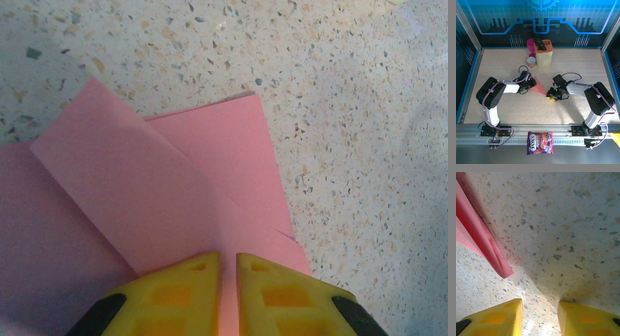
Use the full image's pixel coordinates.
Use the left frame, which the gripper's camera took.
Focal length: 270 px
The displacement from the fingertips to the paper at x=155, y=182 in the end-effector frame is 2cm to the left, 3cm up and 0cm forward.
